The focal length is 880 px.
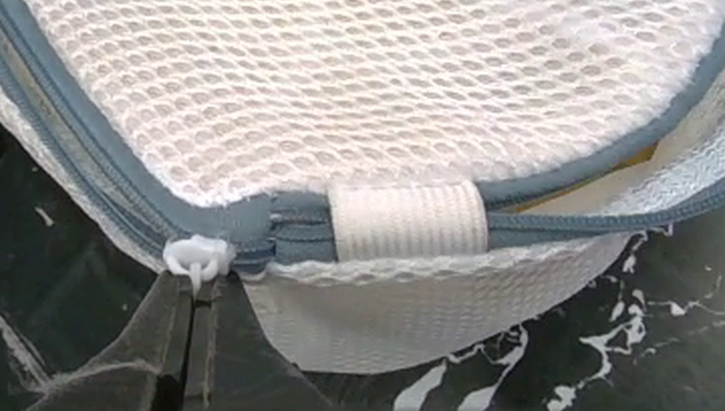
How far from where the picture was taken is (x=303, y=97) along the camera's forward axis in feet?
0.530

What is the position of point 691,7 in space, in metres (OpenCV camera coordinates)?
(0.057, -0.035, 0.162)

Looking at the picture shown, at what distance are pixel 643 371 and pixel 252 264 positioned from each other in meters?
0.167

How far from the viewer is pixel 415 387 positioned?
288 mm

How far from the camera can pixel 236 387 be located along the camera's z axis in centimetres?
9.0

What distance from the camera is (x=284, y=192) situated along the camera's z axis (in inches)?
5.70

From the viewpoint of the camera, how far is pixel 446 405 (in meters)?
0.284

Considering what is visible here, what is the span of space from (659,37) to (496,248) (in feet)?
0.160

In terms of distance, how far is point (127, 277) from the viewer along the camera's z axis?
1.087 ft

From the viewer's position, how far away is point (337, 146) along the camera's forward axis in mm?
155

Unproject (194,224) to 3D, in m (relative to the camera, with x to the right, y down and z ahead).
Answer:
(-0.028, 0.003, 0.141)

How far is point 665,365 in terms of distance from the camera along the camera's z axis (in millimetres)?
268

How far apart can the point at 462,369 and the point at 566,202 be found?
137 millimetres

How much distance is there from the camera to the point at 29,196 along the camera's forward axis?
35.0 centimetres

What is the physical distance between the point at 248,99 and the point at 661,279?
16.1 cm

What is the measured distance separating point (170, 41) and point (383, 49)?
0.133 feet

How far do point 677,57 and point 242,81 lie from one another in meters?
0.077

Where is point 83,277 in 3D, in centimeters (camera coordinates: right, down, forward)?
(-11.1, 2.8, 33.6)
